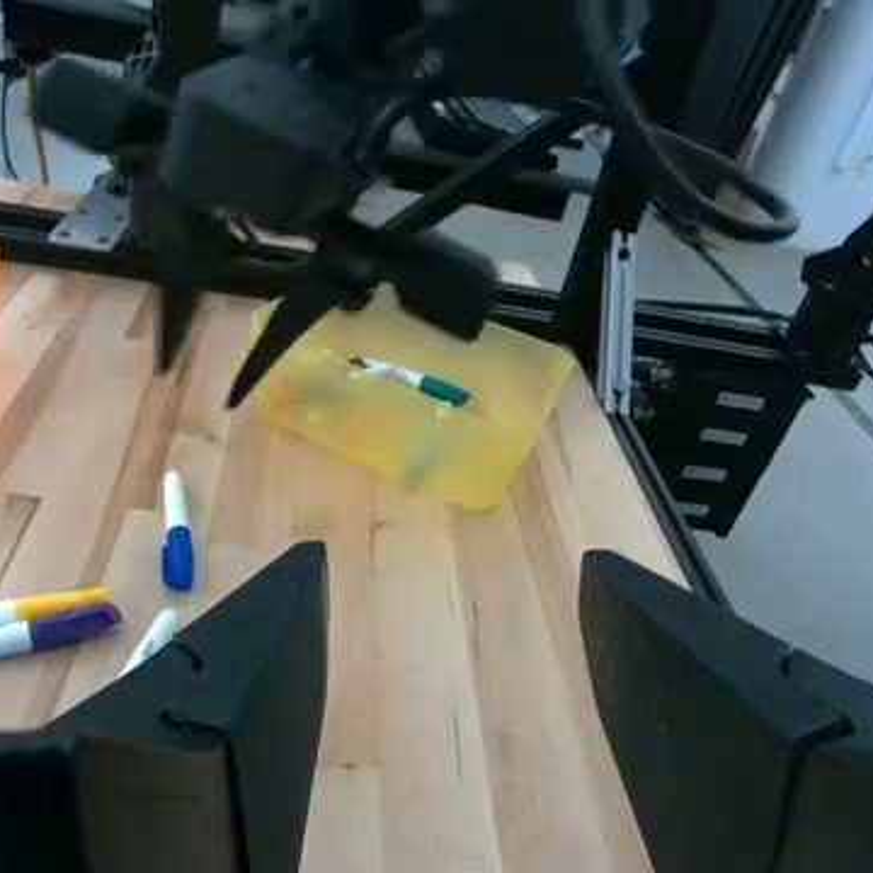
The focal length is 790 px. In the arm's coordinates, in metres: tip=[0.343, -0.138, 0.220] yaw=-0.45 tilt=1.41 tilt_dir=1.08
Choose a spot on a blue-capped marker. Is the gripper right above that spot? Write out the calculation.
Blue-capped marker: at (175, 527)
Spot straight below the gripper: below the image
Error right in the image: about -0.077 m
Error up in the image: about 0.238 m
Image right, in the arm's axes = (cos(yaw), sin(yaw)) = (cos(-0.45), sin(-0.45)) = (0.900, -0.435)
Image up, in the arm's axes = (-sin(yaw), cos(yaw)) = (0.435, 0.900)
Move = error right * image right + error up * image up = -0.077 * (0.900, -0.435) + 0.238 * (0.435, 0.900) = (0.034, 0.248) m
New position = tip + move = (0.343, -0.138) + (0.034, 0.248) = (0.377, 0.110) m
Length of the move = sqrt(0.034^2 + 0.248^2) = 0.250 m
Lined up (within 0.02 m)? 0.250 >= 0.02, so no
